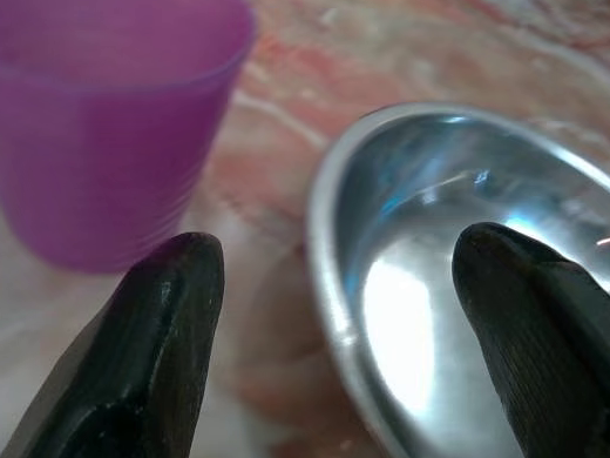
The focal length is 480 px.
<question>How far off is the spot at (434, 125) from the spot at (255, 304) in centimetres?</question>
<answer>9.6 cm</answer>
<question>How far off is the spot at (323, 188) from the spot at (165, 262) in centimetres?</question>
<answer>7.5 cm</answer>
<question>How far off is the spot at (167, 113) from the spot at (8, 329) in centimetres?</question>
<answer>8.3 cm</answer>
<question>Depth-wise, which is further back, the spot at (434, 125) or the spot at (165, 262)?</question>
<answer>The spot at (434, 125)</answer>
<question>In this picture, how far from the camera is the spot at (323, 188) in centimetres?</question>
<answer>14.6 cm</answer>
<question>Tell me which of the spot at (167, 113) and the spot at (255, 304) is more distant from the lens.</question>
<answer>The spot at (255, 304)</answer>
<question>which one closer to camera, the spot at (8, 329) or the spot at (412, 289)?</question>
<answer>The spot at (8, 329)</answer>
